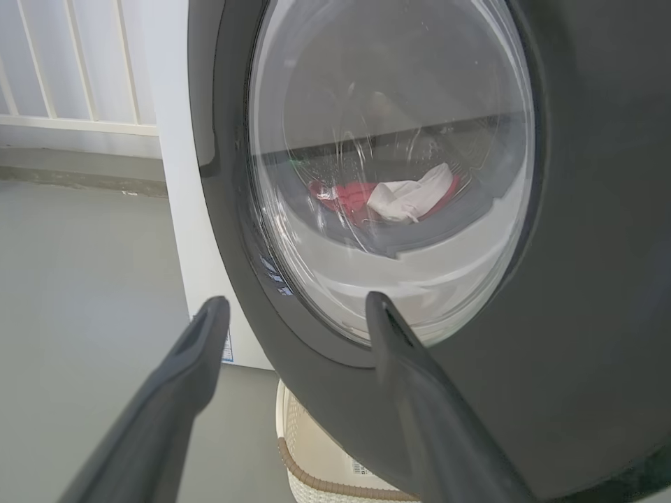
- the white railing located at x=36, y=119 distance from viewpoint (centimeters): 114.3
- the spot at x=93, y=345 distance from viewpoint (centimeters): 64.6
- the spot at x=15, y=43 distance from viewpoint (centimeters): 98.4
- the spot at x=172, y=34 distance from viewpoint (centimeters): 34.4
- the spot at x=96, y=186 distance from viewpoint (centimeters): 121.8
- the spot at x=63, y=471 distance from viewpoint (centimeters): 44.6
